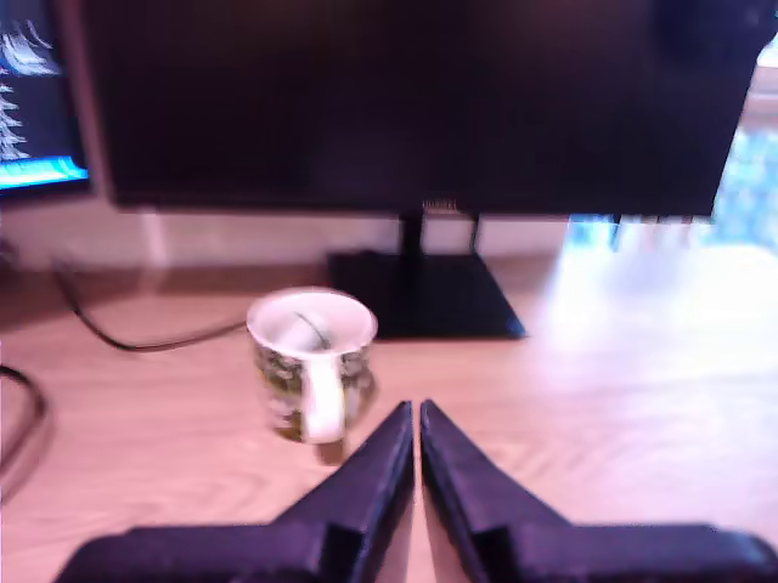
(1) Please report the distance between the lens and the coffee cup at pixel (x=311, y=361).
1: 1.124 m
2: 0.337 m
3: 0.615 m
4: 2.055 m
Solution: 2
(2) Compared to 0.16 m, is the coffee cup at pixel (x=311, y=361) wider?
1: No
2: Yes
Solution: 1
